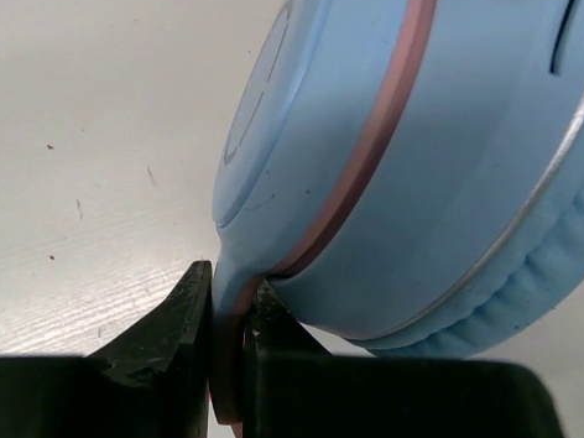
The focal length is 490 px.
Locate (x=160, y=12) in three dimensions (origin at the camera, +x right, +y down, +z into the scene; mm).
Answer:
(-116, -181, 420)

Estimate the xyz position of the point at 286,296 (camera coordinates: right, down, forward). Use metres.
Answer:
(-0.001, 0.018, 0.111)

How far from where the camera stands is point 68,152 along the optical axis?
390 mm

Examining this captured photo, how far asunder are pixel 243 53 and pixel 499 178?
375 millimetres

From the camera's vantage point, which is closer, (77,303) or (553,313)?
(77,303)

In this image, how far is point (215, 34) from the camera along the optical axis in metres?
0.424

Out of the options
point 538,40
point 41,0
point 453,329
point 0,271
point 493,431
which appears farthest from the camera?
point 41,0

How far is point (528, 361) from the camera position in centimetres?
42.2

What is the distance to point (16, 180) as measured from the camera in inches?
14.97

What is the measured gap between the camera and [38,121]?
390 millimetres

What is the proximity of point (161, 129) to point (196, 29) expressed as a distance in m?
0.096

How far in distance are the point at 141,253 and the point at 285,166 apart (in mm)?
319

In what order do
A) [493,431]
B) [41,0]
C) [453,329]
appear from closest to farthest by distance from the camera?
[493,431] < [453,329] < [41,0]

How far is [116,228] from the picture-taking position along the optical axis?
1.271ft

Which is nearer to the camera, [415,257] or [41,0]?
[415,257]

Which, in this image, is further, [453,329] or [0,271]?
[0,271]

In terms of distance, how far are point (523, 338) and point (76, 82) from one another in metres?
0.438

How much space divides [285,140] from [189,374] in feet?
0.154

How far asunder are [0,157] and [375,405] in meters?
0.431

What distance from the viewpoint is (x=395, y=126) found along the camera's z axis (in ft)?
0.285

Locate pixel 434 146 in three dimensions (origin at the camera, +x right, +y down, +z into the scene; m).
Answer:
(0.025, -0.012, 0.086)

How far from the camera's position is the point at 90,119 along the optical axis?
39.7 cm

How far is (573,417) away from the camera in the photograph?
1.379 ft
